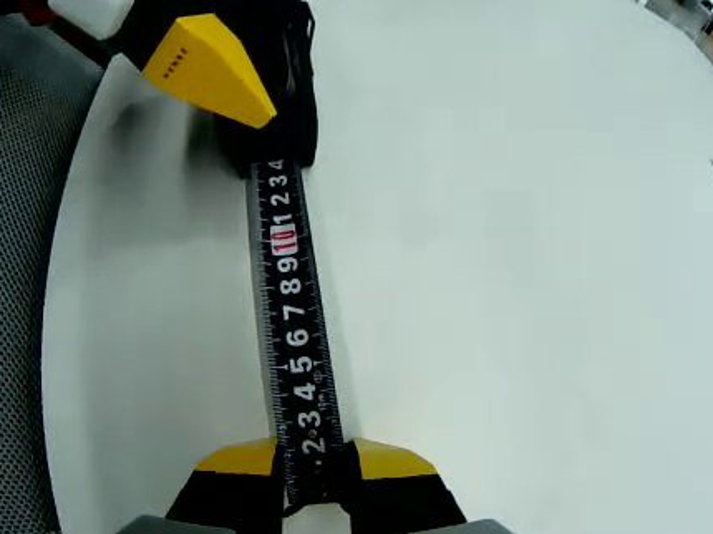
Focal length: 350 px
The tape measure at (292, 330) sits 0.13 m from the camera.
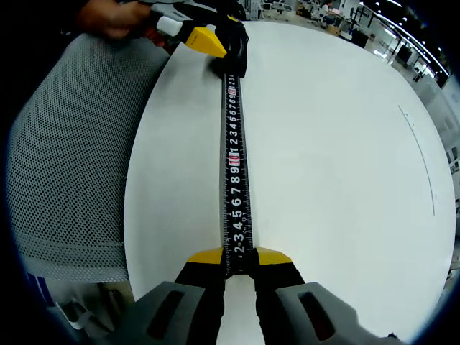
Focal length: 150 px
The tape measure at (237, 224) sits 0.12 m from the camera.
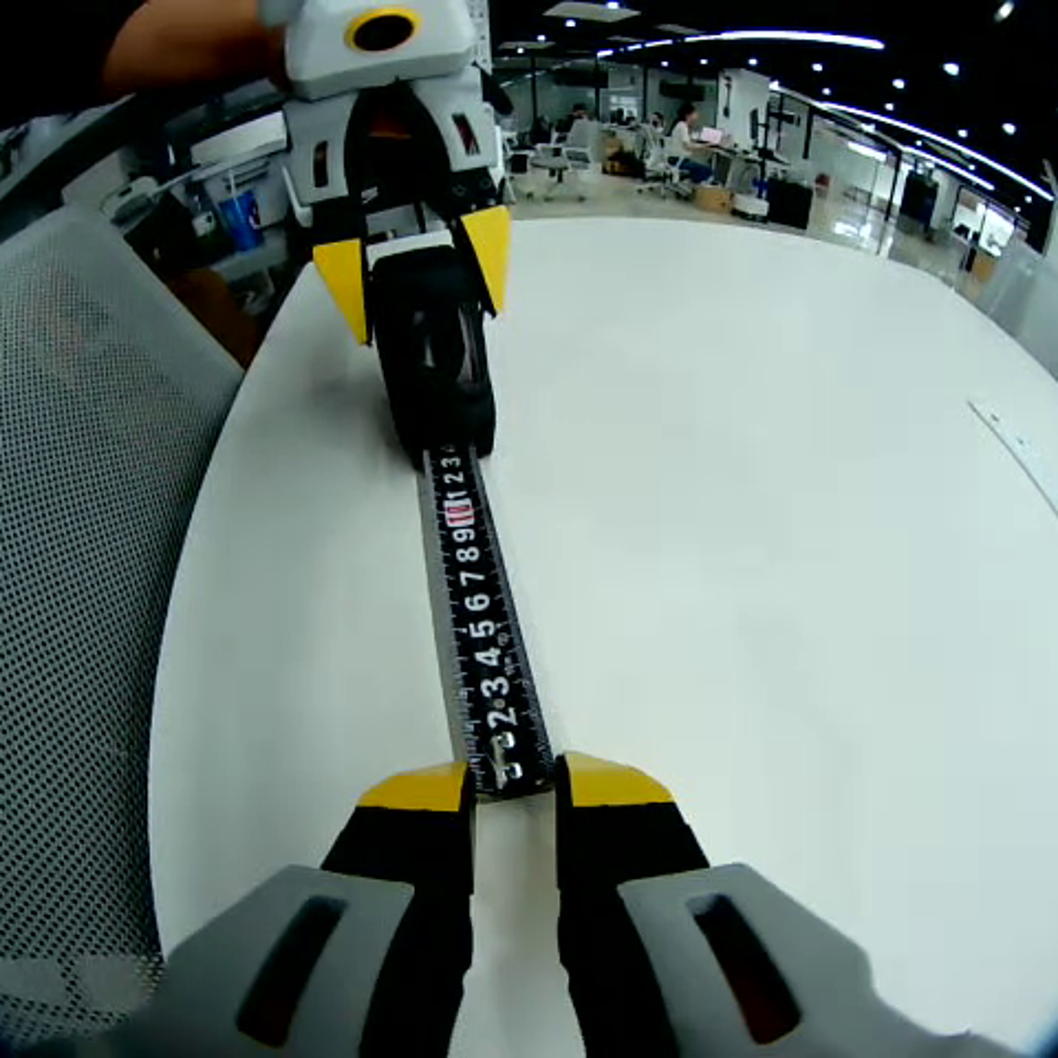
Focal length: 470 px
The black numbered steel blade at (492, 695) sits 0.13 m from the camera.
